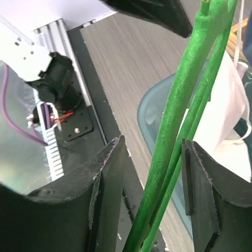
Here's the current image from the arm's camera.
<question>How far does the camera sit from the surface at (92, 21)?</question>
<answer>The camera is 796 millimeters from the surface at (92, 21).</answer>
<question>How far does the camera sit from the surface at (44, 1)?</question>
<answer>The camera is 762 millimeters from the surface at (44, 1).</answer>
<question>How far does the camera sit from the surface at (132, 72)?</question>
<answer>The camera is 661 millimeters from the surface at (132, 72).</answer>
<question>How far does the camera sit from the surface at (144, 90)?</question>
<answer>The camera is 628 millimeters from the surface at (144, 90).</answer>
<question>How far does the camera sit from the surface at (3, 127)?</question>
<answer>The camera is 695 millimeters from the surface at (3, 127).</answer>
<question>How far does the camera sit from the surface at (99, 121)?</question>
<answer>The camera is 629 millimeters from the surface at (99, 121).</answer>
